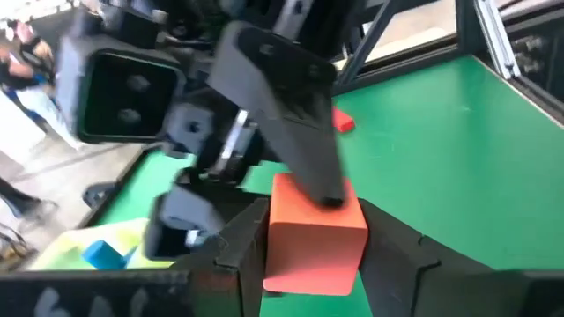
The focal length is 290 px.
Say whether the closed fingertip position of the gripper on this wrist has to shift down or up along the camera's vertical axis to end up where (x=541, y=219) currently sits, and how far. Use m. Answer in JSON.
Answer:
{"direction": "down", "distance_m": 0.032}

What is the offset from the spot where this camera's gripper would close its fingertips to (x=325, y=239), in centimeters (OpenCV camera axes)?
(0.2, 0.5, -2.3)

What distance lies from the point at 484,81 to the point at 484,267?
0.465 meters

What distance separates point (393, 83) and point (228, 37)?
0.465 meters

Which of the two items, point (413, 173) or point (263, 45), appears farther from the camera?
point (413, 173)

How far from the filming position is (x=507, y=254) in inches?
9.32

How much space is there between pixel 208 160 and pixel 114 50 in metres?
0.070

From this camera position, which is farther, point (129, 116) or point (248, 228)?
point (129, 116)

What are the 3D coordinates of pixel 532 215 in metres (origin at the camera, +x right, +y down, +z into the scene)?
(0.221, 0.048, 0.252)

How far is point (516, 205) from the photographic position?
264mm

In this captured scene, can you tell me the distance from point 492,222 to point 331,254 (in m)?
0.248

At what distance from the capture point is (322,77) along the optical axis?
0.463ft

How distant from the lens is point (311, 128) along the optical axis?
0.116 meters

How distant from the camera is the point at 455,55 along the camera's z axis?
1.635ft

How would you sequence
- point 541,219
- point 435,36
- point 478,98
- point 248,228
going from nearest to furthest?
point 248,228 → point 541,219 → point 478,98 → point 435,36

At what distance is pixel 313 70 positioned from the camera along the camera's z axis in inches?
5.46

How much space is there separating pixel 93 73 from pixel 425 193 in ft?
1.029

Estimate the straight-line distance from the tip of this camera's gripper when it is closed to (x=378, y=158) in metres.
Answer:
0.299

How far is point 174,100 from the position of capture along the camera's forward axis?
0.512ft

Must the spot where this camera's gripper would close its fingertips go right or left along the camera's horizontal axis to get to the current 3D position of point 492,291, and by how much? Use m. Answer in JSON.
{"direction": "right", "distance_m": 0.021}

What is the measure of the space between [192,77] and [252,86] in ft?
0.192

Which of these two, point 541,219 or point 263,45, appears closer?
point 263,45

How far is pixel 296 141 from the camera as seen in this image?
4.23 inches

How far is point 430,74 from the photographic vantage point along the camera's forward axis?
0.493 meters

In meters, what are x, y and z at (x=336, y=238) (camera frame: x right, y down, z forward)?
(0.016, 0.023, 0.086)

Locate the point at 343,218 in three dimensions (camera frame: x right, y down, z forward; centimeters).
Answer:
(1.8, 1.8, 8.8)

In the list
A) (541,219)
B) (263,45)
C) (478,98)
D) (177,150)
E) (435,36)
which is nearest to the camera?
(263,45)
